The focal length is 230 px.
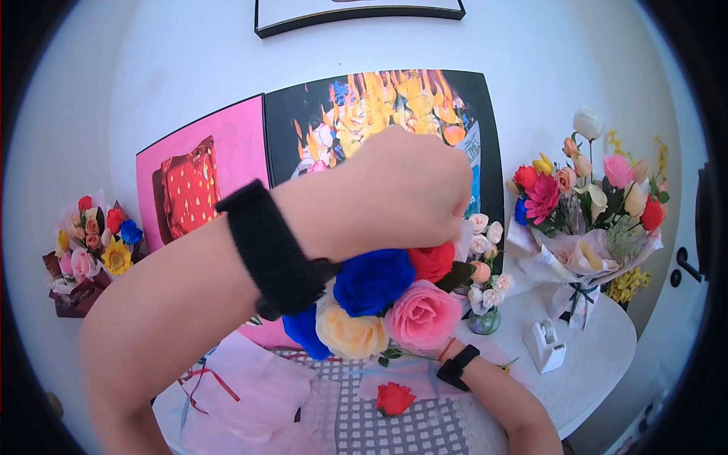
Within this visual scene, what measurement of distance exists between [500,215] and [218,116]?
2.096 ft

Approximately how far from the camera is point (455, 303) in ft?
0.510

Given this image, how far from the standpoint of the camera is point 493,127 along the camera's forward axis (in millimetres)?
395

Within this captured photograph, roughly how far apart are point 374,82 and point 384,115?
0.237ft

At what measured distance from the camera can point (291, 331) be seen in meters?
0.197

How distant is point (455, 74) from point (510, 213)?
317mm

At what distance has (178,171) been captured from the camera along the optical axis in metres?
0.407

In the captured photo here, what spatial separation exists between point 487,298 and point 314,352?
0.344m

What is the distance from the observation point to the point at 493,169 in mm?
411

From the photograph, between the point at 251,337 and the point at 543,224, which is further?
the point at 251,337

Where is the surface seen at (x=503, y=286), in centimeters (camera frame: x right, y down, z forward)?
(27.6, 12.2, 37.2)

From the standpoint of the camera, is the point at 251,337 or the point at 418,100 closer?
the point at 418,100

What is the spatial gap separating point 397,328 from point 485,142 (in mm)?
411

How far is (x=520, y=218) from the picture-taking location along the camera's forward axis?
1.240 ft

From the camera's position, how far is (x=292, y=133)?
1.333ft

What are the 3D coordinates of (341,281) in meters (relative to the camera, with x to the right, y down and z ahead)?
(-0.012, 0.042, 0.162)

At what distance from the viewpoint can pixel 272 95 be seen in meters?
0.390

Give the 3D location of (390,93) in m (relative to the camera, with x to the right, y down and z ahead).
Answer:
(0.058, -0.240, 0.386)

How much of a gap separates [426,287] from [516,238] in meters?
0.354

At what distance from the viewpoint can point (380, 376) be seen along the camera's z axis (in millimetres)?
363
